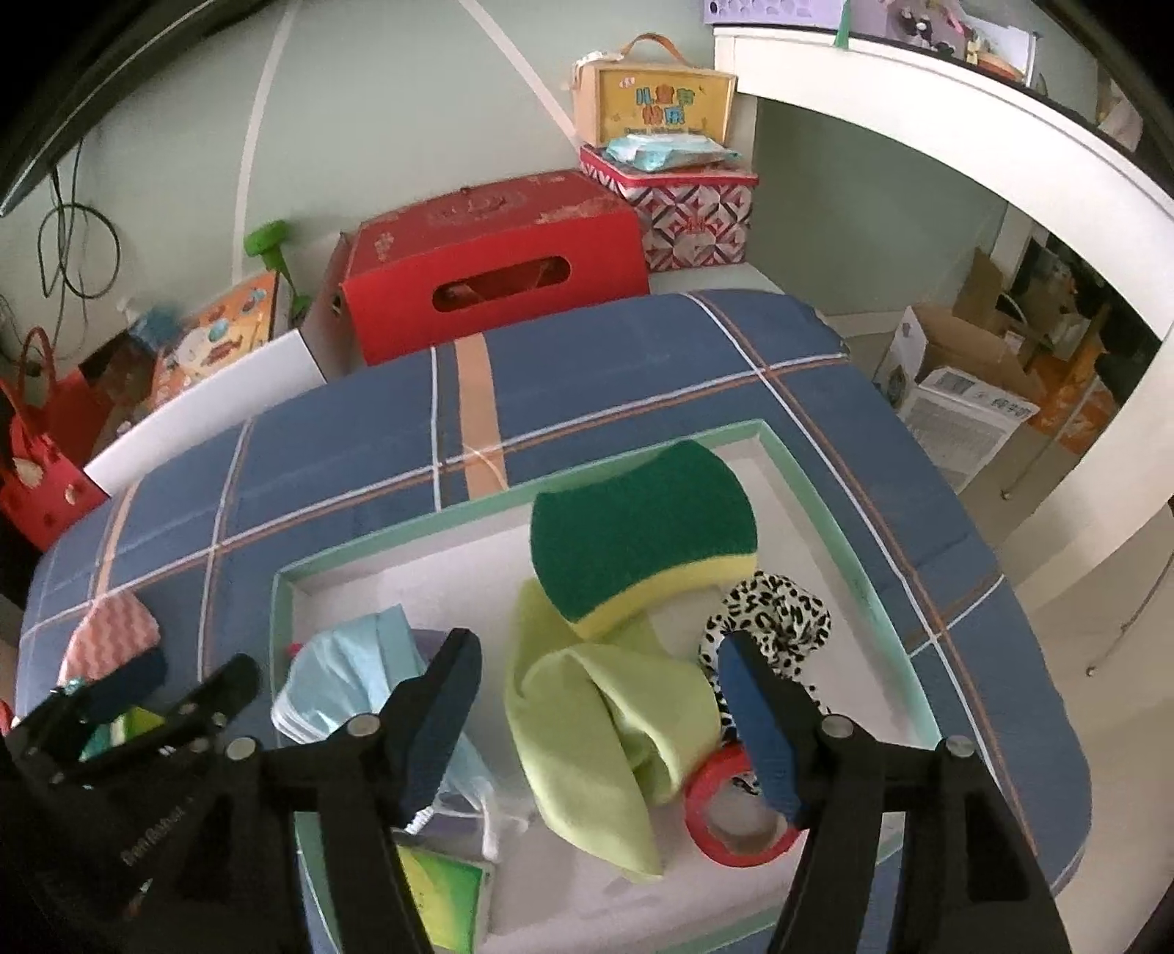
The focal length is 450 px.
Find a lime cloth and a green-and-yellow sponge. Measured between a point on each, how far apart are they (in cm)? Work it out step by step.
Lime cloth: pixel (588, 705), depth ≈ 16.4 cm
Green-and-yellow sponge: pixel (646, 529), depth ≈ 18.9 cm
Difference in the image plane ≈ 7.2 cm
Depth difference = 18.9 - 16.4 = 2.5 cm
Distance = √(difference in the image plane² + depth difference²) = √(7.2² + 2.5²) = 7.6 cm
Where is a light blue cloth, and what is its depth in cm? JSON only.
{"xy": [345, 676], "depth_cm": 15.3}
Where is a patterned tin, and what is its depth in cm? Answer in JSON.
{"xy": [690, 199], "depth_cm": 45.9}
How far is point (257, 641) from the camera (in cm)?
21.6
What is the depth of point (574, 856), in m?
0.158
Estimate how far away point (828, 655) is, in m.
0.196
